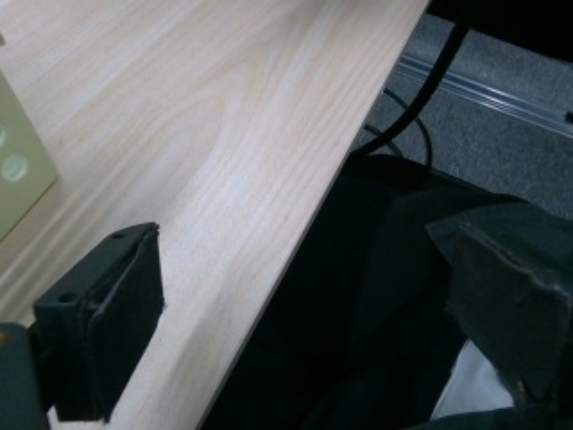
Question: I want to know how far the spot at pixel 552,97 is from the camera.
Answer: 1.11 metres

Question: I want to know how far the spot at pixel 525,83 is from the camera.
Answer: 1.13 metres

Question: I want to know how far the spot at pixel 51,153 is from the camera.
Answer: 0.15 metres

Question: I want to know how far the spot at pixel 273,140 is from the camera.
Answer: 0.17 metres

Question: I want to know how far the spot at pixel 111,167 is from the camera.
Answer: 0.15 metres

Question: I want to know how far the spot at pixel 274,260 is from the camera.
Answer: 0.14 metres

